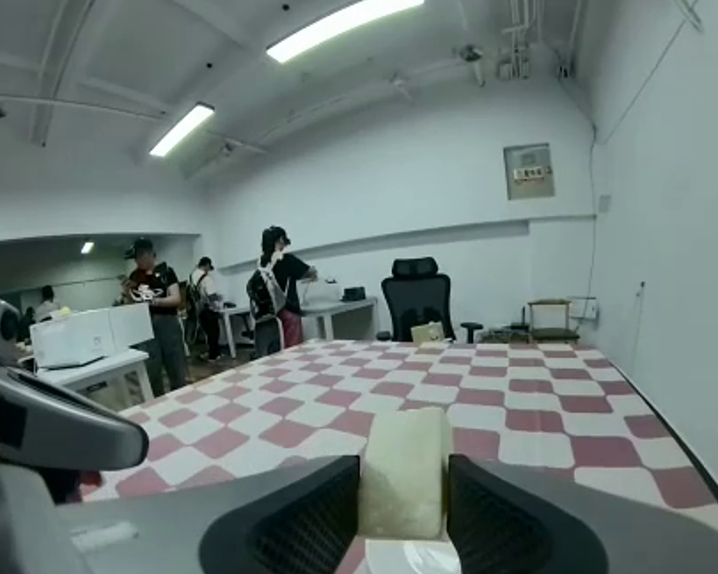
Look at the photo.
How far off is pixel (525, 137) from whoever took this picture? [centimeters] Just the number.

220.9

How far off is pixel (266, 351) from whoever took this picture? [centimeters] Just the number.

224.0

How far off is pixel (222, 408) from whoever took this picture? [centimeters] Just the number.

50.2

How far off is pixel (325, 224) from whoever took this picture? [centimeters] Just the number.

343.7

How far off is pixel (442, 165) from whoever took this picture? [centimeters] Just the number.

265.6

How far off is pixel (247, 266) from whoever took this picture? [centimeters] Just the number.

436.3

